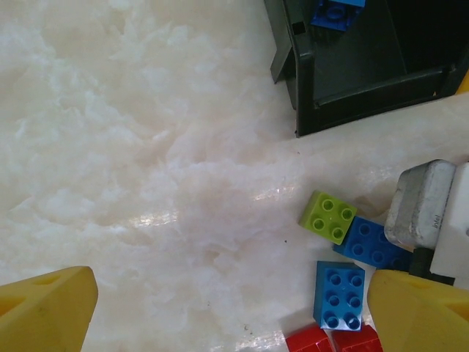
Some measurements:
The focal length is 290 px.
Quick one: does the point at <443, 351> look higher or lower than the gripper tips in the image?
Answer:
lower
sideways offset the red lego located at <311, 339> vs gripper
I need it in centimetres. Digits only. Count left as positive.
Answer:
-6.2
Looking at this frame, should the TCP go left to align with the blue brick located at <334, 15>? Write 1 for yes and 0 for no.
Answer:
0
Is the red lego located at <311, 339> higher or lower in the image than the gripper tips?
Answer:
lower
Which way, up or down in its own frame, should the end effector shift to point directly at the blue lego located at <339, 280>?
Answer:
down
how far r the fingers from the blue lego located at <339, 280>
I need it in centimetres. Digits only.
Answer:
15.6
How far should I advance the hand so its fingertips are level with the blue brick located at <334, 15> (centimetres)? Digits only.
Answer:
18.9
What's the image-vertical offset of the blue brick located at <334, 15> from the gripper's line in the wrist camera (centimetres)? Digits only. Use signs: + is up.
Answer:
8.9
